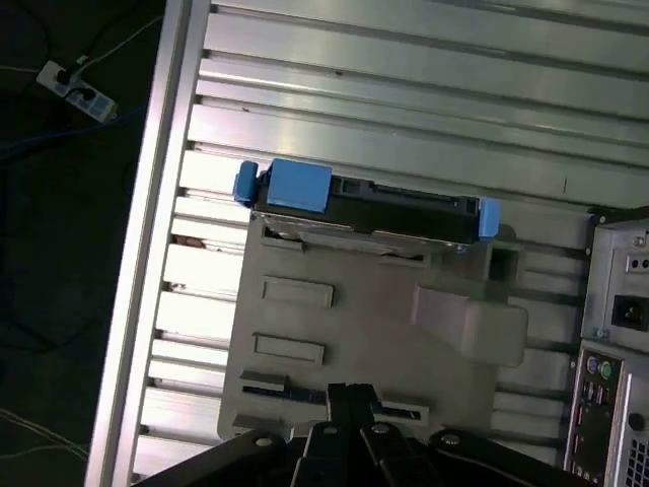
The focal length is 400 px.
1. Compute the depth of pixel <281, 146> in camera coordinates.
336 mm
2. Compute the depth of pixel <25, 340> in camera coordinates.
1131 mm
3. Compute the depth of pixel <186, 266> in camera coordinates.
331 mm
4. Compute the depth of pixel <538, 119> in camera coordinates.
335 mm
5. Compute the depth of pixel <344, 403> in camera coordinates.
138 mm
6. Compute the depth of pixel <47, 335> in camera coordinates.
1132 mm
